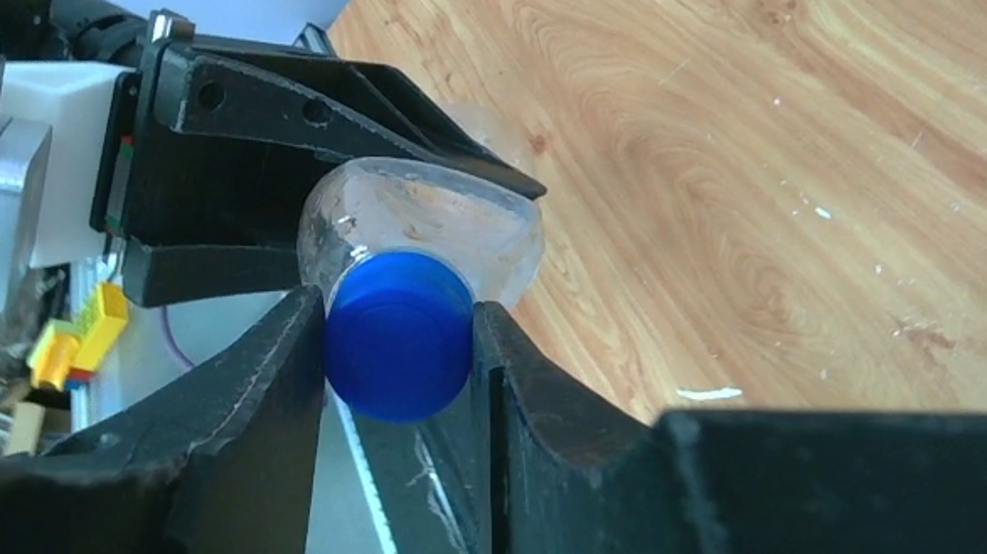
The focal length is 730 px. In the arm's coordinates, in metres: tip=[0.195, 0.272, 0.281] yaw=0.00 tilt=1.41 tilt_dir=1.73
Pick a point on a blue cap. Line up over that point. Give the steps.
Blue cap: at (401, 308)
Spot straight below the gripper: (828, 453)
Error right in the image ≈ 0.011 m (measured in the arm's xy plane; from this camera angle, the point appears left of the landing spot)
Error up in the image ≈ -0.006 m (measured in the arm's xy plane; from this camera angle, the point appears above the landing spot)
Image right, in the arm's axes = (cos(yaw), sin(yaw)) = (cos(0.00), sin(0.00)) = (1.000, 0.000)
Image up, in the arm's axes = (-sin(yaw), cos(yaw)) = (0.000, 1.000)
Move = error right × image right + error up × image up = 0.011 × (1.000, 0.000) + (-0.006) × (0.000, 1.000) = (0.011, -0.006) m
Goal = tip + move = (0.195, 0.272) + (0.011, -0.006) = (0.206, 0.266) m
Length of the move = √(0.011² + (-0.006)²) = 0.013 m
Already lined up (within 0.02 m)? 0.013 < 0.02, so yes
